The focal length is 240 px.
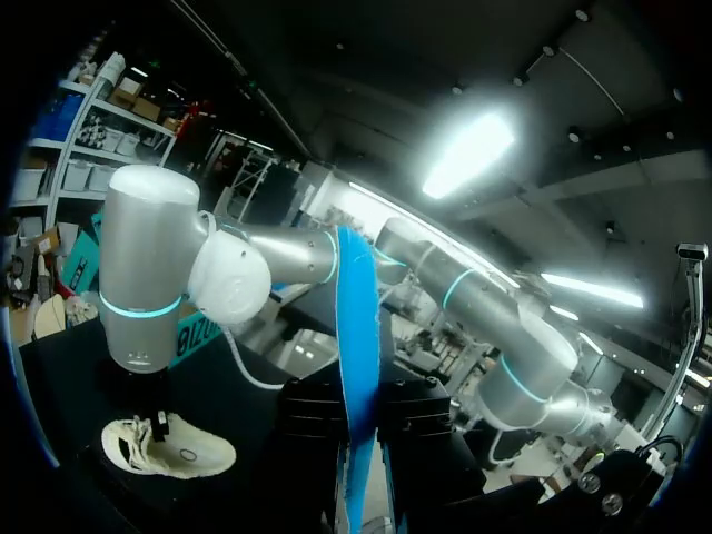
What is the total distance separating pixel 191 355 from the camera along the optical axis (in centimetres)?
53.7

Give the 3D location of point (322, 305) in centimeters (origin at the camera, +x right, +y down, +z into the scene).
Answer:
(-28.7, 21.7, 163.1)

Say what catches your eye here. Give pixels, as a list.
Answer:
- insole (359, 334)
- shoe (167, 447)

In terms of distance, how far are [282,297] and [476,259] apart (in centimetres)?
533.8

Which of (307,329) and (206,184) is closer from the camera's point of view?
(307,329)

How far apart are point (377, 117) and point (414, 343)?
371.7 cm

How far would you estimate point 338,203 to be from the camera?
231.81 inches

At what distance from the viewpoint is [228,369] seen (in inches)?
23.42

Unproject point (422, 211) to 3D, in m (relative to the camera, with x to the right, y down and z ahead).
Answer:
(1.439, -1.521, 5.463)

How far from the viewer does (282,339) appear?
1.345 metres

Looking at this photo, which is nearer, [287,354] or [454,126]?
[287,354]

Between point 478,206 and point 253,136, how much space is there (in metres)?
4.923

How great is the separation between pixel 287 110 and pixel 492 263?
5.878 m

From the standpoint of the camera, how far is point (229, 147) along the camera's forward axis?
12.056 ft

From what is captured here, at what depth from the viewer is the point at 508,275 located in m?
5.331

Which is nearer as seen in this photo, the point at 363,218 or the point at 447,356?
the point at 447,356

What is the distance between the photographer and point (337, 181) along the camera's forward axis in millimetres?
5849

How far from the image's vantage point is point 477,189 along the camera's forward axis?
11.912ft
